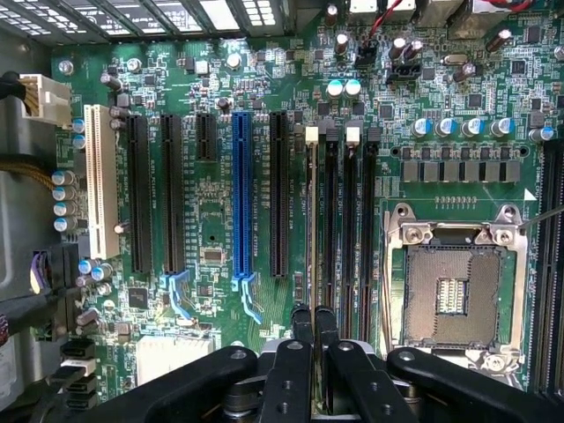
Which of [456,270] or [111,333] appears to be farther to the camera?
[111,333]

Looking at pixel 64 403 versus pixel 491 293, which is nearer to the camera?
pixel 491 293

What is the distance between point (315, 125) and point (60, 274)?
0.168 metres

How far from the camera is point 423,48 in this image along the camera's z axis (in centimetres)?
18.3

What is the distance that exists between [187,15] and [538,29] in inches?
7.07

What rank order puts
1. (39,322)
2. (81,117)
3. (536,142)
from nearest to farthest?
(39,322) < (536,142) < (81,117)

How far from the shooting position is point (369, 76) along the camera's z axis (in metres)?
0.187

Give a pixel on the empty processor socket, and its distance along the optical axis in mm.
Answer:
[454,285], 190 mm

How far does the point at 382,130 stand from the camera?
188 millimetres

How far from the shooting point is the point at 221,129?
0.647 ft

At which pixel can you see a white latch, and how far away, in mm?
(310, 136), 174 mm

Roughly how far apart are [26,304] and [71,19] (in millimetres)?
140

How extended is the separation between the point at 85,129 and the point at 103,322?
0.383 ft

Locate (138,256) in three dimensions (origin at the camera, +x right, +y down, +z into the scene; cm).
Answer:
(-8.3, 2.4, 20.1)

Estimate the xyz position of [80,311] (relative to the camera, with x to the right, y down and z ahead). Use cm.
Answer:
(-12.5, 6.0, 21.3)

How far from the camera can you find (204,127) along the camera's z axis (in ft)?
0.633

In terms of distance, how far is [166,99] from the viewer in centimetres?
19.8

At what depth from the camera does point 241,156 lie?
0.191 m

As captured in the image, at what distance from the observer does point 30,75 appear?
0.180 meters

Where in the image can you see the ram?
(313,221)
